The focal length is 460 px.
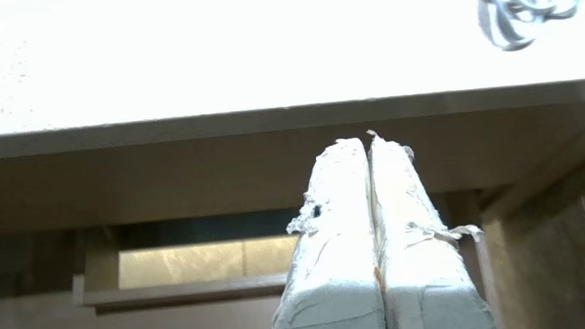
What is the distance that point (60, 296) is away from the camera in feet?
2.836

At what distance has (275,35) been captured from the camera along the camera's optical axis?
357 millimetres

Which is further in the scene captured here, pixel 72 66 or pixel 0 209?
pixel 0 209

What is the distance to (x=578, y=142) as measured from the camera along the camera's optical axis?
20.49 inches

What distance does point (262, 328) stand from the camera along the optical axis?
82.0 centimetres

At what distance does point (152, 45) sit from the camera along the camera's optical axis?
0.360 metres

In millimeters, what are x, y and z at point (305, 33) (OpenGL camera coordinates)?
(10, 101, -356)

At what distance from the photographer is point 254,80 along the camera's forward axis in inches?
13.48

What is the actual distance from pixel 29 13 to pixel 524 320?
0.901 meters

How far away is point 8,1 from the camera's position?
38.5 centimetres

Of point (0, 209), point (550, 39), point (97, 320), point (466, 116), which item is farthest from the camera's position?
point (97, 320)

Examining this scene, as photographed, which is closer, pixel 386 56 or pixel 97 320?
pixel 386 56

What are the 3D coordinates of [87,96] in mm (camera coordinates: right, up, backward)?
(-150, 50, -346)

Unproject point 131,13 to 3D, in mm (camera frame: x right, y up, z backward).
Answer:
(-127, 119, -373)

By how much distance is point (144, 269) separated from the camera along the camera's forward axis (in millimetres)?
904

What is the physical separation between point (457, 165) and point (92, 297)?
0.601 metres

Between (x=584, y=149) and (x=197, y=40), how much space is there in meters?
0.487

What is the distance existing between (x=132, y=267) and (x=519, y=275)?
754 mm

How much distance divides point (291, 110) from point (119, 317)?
2.232 feet

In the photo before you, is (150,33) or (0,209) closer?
(150,33)

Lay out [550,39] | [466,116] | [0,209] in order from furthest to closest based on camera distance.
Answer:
[0,209], [466,116], [550,39]

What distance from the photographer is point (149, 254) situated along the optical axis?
0.917m

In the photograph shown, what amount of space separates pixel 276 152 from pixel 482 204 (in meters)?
0.486
